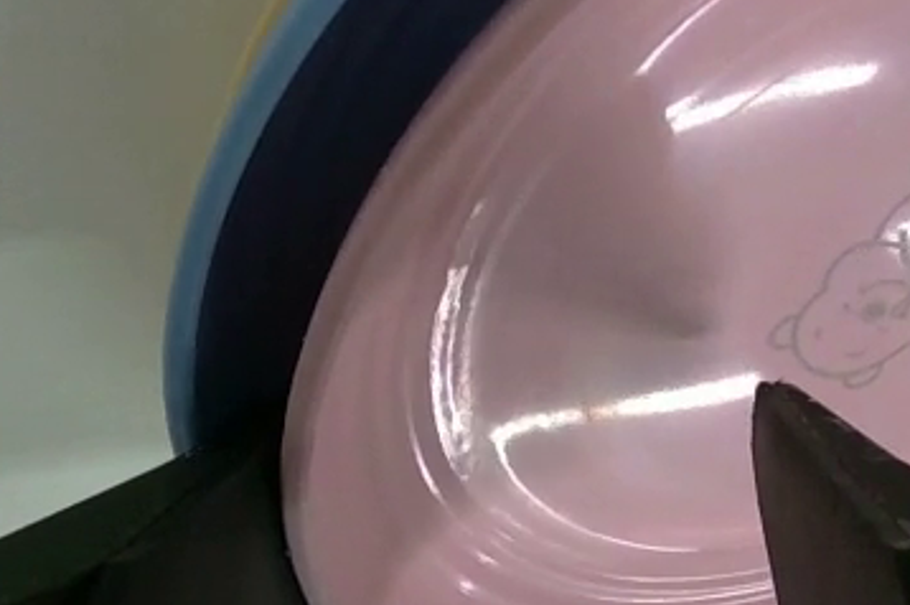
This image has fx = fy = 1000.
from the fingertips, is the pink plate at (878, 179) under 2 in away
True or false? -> false
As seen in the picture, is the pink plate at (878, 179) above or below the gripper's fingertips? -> above
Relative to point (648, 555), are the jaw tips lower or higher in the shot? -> higher
